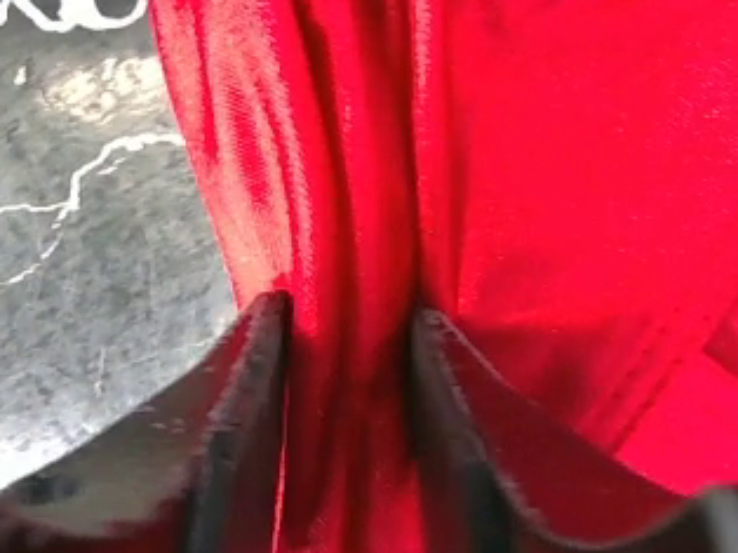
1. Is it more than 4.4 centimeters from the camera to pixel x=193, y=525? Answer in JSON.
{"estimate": true}
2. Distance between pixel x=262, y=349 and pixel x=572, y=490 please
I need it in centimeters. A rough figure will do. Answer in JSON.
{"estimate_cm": 6}
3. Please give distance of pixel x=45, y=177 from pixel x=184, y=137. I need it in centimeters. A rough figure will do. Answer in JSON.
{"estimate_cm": 3}
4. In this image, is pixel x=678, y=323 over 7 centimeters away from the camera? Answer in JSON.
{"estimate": true}
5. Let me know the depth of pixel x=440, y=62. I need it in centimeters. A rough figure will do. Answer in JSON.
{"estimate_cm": 14}
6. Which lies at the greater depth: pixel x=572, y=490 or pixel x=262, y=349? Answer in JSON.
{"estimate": "pixel x=262, y=349"}
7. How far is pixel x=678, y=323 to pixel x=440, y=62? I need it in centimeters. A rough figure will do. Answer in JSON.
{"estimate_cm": 5}
